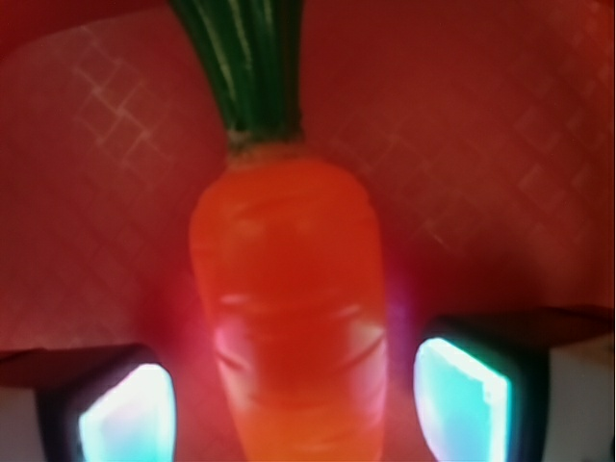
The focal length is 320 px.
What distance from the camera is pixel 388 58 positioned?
7.0 cm

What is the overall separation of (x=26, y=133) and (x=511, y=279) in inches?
4.99

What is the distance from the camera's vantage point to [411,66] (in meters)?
0.070

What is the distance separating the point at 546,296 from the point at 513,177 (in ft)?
0.103

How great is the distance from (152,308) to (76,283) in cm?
2.2

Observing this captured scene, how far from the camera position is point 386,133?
73 millimetres

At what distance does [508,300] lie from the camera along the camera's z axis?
0.076m

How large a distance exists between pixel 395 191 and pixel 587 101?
2.04 inches

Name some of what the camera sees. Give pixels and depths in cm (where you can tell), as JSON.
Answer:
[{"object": "red tray", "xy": [500, 173], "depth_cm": 7.2}, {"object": "orange carrot", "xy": [290, 290]}]

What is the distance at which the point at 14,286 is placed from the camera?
0.080 m

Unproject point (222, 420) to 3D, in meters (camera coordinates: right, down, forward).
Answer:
(-0.018, 0.049, 0.082)

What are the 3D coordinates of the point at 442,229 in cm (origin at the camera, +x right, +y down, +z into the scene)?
(3.6, -0.1, 7.5)

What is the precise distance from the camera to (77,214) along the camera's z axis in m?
0.077

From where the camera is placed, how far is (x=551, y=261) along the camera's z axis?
74 mm

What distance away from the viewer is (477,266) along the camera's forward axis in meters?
0.075
